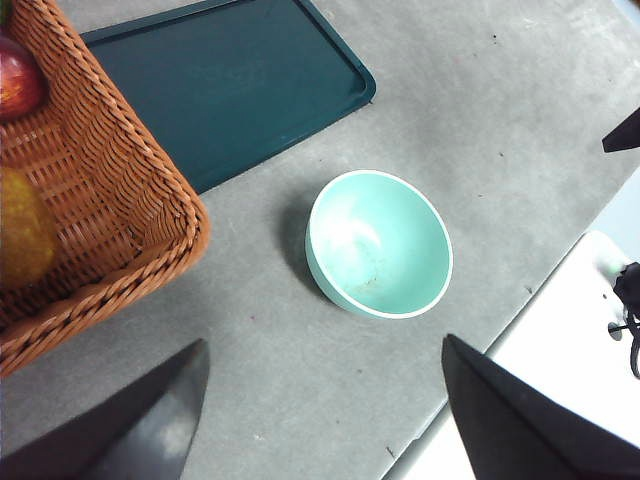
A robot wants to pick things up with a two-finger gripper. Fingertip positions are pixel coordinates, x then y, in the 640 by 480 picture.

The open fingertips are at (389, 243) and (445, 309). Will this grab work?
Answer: Yes

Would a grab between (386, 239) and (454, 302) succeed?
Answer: Yes

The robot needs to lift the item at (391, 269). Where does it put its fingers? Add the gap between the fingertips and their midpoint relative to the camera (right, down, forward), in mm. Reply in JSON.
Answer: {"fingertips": [[295, 177], [352, 224]], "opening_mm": 60, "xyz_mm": [-3, -32, 371]}

